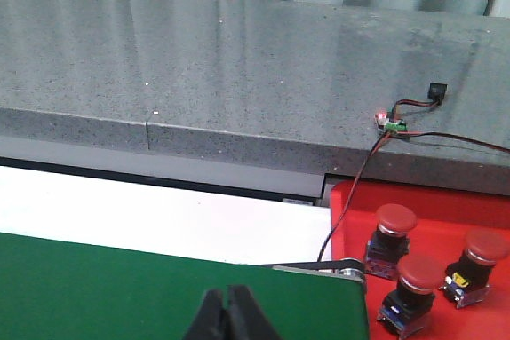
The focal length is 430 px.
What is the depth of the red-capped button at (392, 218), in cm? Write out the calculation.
Physical size ~ 3.6 cm
Opposite edges: (377, 218), (416, 218)
Apparent size = 416 - 377 = 39 px
Depth = focal length * physical size / apparent size = 430 * 3.6 / 39 = 39.7 cm
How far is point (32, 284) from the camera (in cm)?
35.7
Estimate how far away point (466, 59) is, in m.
0.710
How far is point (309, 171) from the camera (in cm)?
52.0
